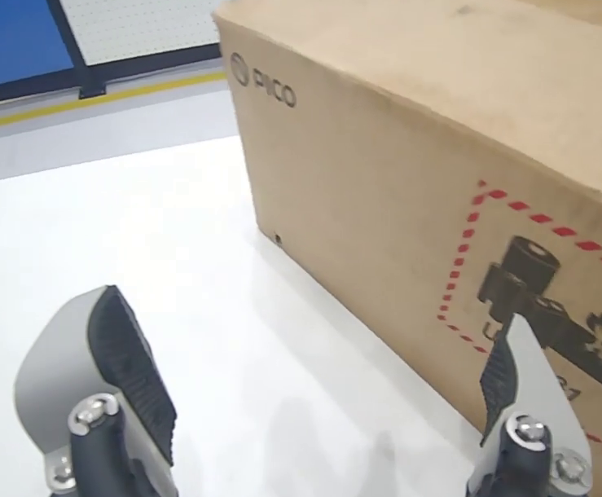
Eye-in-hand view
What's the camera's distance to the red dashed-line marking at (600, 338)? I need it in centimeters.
Around 13.0 centimeters.
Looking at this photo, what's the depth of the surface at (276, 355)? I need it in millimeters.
Around 260 millimeters.
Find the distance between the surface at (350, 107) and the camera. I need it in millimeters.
Around 180 millimeters.
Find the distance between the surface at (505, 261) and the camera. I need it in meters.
Around 0.151 meters.
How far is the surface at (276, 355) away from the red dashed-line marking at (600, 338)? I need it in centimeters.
Around 18.4 centimeters.
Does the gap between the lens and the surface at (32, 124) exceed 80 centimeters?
Yes.
